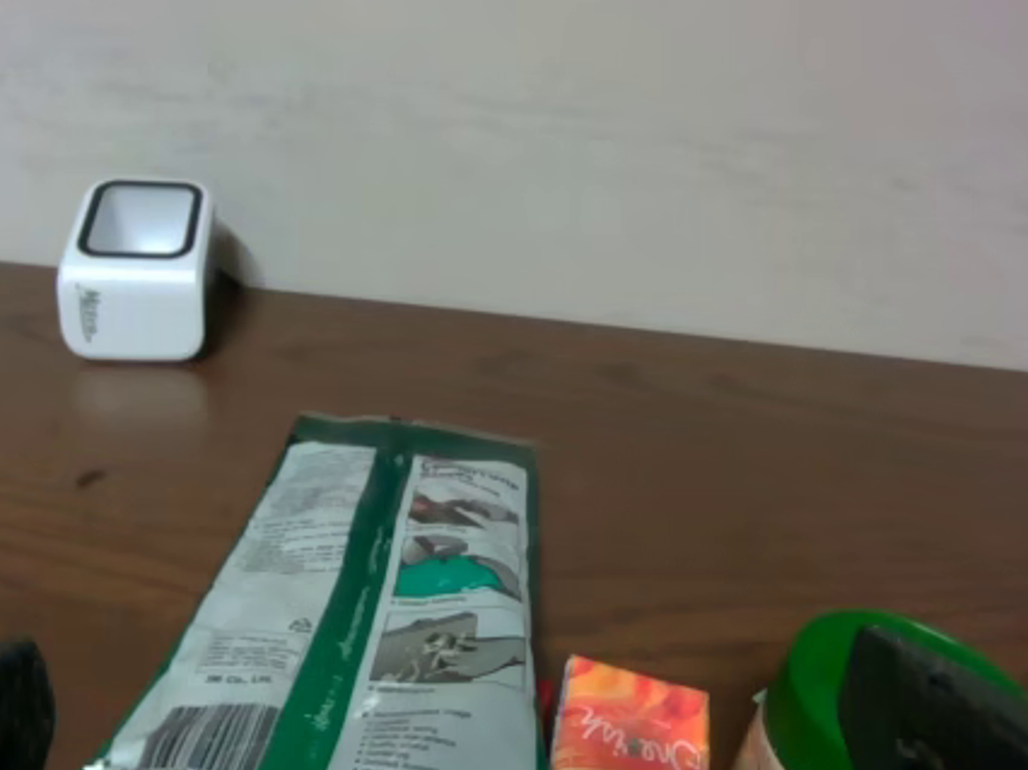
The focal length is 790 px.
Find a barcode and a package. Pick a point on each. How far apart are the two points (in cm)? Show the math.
Barcode: at (206, 747), depth ≈ 23.1 cm
Package: at (329, 732), depth ≈ 23.6 cm
Difference in the image plane ≈ 3.6 cm
Depth difference = 23.6 - 23.1 = 0.5 cm
Distance = sqrt(difference in the image plane^2 + depth difference^2) = sqrt(3.6^2 + 0.5^2) = 3.6 cm
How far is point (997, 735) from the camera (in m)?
0.070
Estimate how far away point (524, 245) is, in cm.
59.3
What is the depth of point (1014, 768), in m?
0.068
